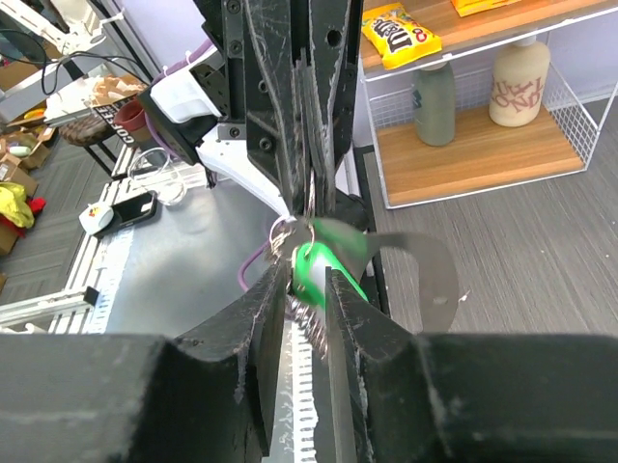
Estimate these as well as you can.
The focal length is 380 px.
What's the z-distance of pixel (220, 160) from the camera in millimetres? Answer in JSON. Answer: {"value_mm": 519}
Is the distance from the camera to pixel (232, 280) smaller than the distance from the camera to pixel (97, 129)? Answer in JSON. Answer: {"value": true}
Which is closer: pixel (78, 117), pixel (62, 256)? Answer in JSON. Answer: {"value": "pixel (78, 117)"}
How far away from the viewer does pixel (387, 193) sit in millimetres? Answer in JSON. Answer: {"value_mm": 623}
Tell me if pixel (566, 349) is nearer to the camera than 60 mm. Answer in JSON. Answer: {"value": true}
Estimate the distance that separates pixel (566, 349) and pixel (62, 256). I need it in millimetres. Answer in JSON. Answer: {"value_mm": 2424}
